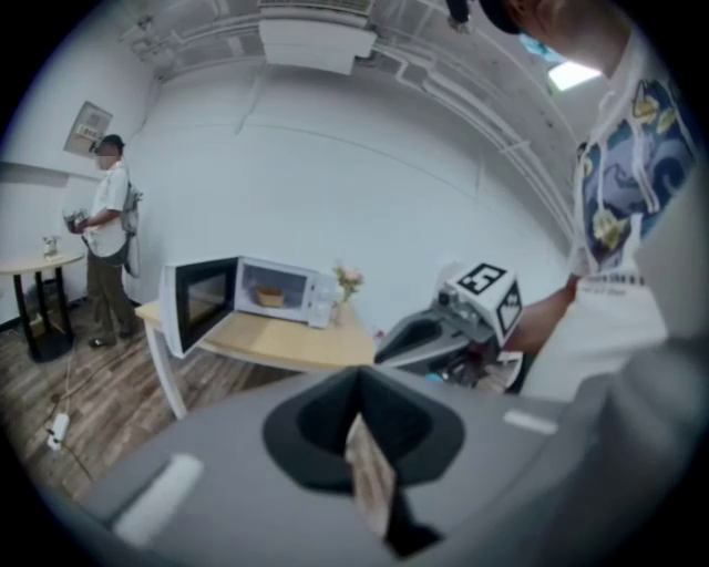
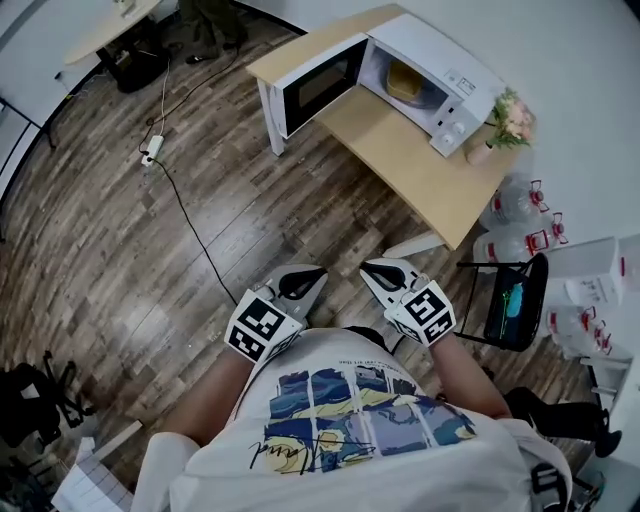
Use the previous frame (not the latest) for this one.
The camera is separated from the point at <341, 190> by 1.32 m.
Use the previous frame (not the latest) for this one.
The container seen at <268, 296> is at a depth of 0.66 m.
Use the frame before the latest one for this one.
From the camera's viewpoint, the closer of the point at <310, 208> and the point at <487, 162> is the point at <310, 208>.
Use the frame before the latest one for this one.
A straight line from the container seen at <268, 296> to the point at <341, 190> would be 1.10 m long.
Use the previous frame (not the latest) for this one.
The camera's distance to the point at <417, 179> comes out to 1.44 m.
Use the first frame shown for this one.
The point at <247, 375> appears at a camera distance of 1.13 m.
